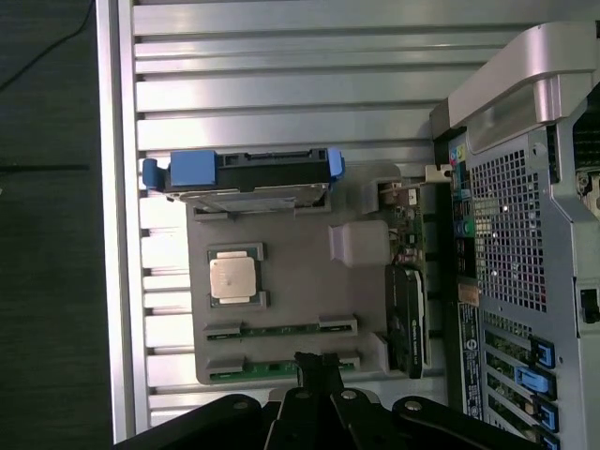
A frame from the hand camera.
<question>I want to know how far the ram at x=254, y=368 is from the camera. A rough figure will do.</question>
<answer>35 cm.</answer>
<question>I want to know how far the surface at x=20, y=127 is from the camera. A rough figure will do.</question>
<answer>122 cm.</answer>
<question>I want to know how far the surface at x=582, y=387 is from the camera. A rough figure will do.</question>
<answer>21 cm.</answer>
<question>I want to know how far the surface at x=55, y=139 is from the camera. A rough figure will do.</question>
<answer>122 cm.</answer>
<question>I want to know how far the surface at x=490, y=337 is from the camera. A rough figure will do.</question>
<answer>33 cm.</answer>
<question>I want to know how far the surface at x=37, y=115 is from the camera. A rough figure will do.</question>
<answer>122 cm.</answer>
